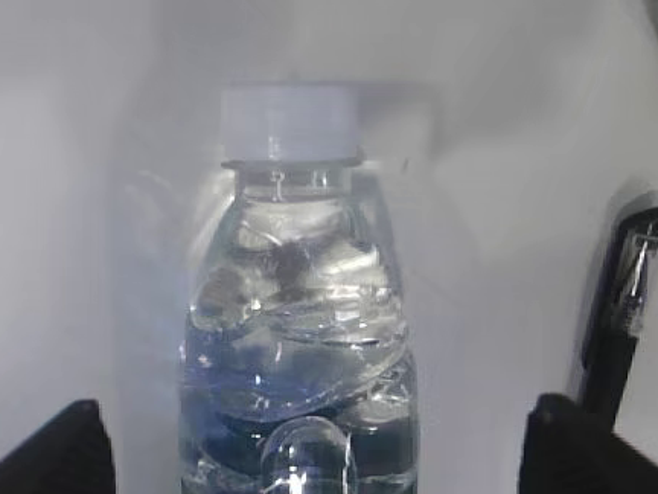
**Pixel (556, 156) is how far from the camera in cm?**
22 cm

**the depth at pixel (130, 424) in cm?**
21 cm

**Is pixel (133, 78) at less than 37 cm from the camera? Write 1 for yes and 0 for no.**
1

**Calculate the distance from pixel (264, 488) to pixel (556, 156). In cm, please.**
12 cm

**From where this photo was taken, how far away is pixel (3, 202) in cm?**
20 cm

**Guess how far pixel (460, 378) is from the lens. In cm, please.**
23 cm

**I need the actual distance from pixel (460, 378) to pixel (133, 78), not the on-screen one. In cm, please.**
13 cm

